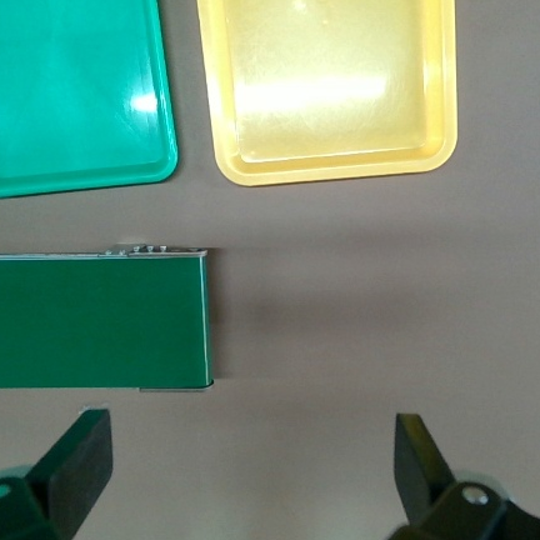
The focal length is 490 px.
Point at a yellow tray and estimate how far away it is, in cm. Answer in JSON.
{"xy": [329, 41], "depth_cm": 52.8}
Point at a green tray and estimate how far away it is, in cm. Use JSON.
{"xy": [45, 34], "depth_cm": 53.4}
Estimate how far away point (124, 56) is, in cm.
53.6
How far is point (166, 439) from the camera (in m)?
0.63
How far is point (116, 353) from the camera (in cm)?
53.5
